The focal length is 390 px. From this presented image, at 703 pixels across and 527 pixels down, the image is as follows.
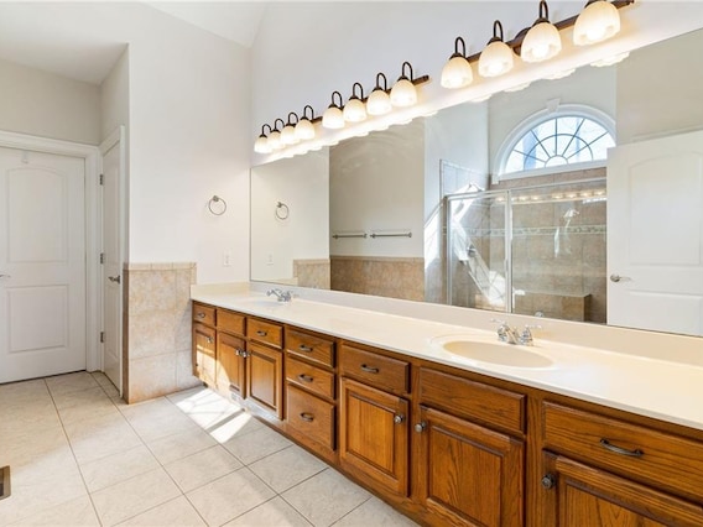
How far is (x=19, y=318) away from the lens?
11.3 feet

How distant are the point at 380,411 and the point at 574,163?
1.38 metres

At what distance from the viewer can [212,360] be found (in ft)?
9.85

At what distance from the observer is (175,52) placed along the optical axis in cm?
310

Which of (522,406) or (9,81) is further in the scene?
(9,81)

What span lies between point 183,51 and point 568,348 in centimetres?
337

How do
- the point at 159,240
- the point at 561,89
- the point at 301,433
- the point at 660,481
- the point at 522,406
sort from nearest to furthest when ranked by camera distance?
the point at 660,481 < the point at 522,406 < the point at 561,89 < the point at 301,433 < the point at 159,240

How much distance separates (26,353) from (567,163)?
439cm

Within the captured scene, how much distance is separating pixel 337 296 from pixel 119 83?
2.42m

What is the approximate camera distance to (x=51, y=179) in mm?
3562

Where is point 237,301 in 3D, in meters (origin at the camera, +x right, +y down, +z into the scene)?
(-0.86, 0.28, 2.97)

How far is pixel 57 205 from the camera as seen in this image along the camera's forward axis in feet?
11.8

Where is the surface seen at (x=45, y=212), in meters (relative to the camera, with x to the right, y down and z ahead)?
(-2.74, -0.46, 3.54)

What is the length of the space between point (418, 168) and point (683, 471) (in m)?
1.79

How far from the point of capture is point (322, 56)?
2.76 meters

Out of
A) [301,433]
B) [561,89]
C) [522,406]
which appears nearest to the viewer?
[522,406]

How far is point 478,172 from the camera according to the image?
2.04 meters

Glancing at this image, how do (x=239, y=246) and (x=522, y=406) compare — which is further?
(x=239, y=246)

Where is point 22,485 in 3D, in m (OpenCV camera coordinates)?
(-1.64, 1.11, 1.98)

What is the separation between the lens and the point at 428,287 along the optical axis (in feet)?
7.24

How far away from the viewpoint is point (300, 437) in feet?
7.19

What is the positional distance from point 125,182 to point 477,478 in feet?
9.73

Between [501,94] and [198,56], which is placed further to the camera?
[198,56]
